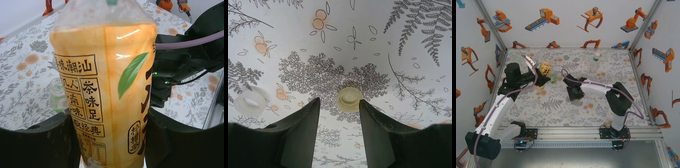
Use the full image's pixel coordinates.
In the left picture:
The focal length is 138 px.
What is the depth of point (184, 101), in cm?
45.7
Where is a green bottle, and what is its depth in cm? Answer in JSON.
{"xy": [57, 96], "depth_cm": 33.8}
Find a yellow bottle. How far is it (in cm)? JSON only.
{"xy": [104, 87], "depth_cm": 7.6}
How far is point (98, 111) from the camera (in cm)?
8.3
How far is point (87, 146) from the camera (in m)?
0.100
